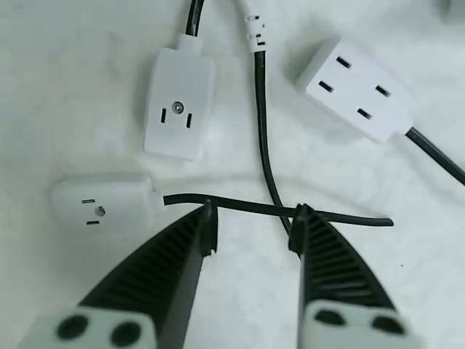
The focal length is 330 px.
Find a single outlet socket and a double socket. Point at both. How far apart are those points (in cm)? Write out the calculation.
Single outlet socket: pixel (178, 102), depth ≈ 15.2 cm
Double socket: pixel (360, 87), depth ≈ 14.6 cm
Difference in the image plane ≈ 8.1 cm
Depth difference = 15.2 - 14.6 = 0.6 cm
Straight-line distance = sqrt(difference in the image plane^2 + depth difference^2) = sqrt(8.1^2 + 0.6^2) = 8.1 cm
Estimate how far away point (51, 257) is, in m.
0.207
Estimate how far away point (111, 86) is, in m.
0.171
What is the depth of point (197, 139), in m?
0.156
